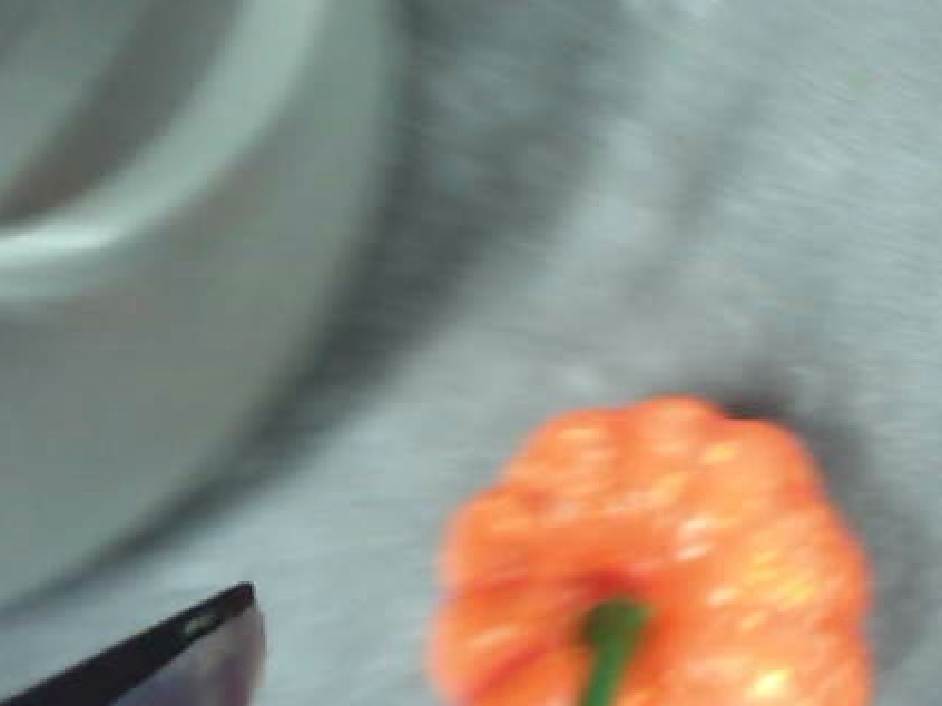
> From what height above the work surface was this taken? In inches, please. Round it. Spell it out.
Nine inches
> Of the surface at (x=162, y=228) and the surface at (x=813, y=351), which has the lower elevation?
The surface at (x=813, y=351)
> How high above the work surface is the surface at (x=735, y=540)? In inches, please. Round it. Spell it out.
Two inches
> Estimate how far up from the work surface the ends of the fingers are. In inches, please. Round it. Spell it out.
Three inches
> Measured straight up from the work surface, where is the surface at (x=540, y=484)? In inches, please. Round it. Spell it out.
Two inches
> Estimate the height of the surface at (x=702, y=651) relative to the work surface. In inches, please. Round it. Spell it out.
Two inches
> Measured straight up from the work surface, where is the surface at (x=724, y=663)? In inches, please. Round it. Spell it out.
Two inches
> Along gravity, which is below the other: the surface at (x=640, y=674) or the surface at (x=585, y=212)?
The surface at (x=585, y=212)
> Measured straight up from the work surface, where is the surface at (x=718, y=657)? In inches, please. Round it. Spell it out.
Two inches
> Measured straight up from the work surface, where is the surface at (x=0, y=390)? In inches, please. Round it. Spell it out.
Three inches
